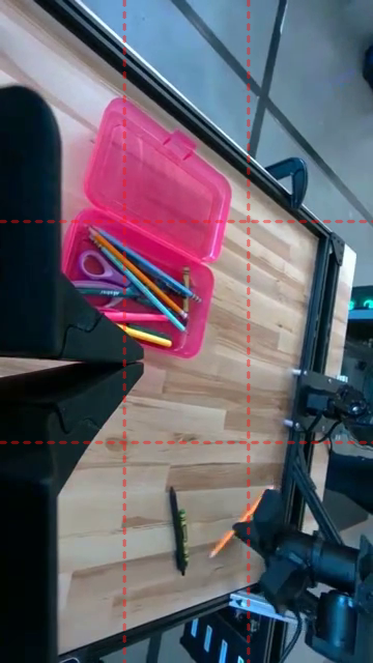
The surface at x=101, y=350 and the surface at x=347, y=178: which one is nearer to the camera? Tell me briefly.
The nearer one is the surface at x=101, y=350.
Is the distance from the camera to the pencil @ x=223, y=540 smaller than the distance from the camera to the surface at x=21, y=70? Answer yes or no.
No.
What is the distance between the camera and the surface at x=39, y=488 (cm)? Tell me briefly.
I'd estimate 3.7cm.
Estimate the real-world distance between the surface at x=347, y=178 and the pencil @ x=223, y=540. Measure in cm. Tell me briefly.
Around 297.3cm.
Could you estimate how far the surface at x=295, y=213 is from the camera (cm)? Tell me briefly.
Roughly 69.6cm from the viewpoint.
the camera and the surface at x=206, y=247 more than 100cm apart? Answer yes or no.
No.
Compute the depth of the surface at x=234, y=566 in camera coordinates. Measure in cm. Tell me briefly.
Roughly 62.0cm from the viewpoint.
